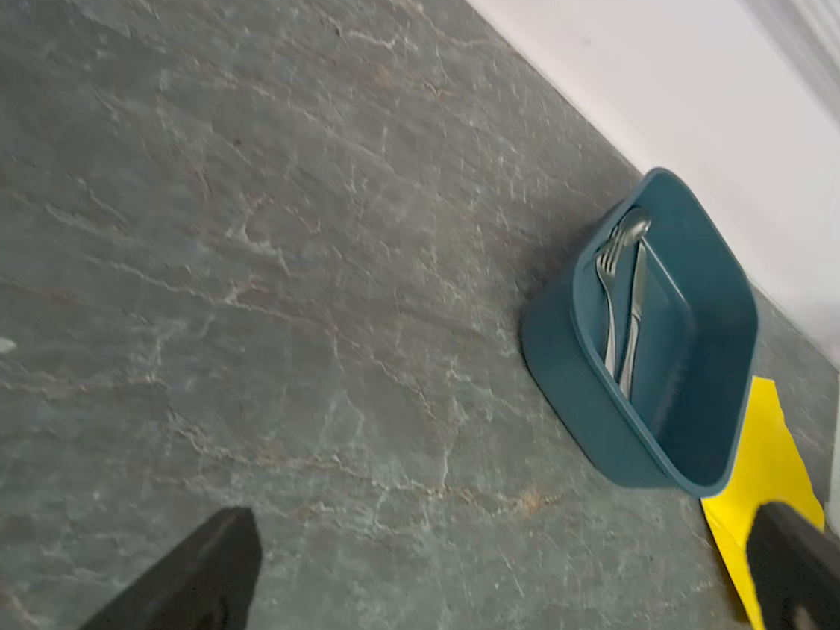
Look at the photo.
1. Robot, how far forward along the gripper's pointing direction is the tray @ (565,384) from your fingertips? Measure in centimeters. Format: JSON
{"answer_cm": 18.4}
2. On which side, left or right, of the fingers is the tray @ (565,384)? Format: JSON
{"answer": "right"}
